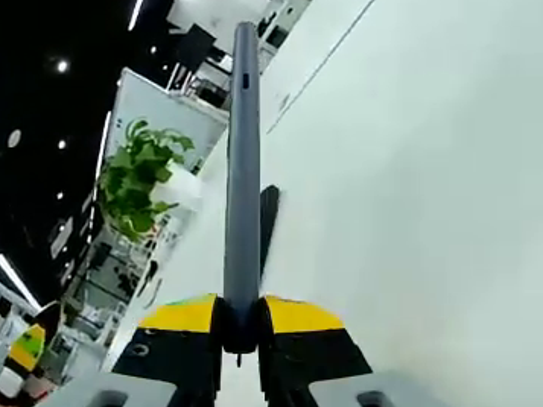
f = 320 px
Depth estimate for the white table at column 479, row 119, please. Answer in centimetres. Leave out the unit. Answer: 11.3
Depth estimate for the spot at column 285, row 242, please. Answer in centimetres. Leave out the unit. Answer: 24.3
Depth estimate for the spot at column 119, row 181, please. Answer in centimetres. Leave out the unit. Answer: 77.0
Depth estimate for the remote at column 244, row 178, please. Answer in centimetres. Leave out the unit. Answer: 12.1
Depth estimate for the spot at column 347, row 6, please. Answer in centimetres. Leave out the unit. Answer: 39.8
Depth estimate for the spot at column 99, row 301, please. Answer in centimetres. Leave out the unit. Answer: 506.9
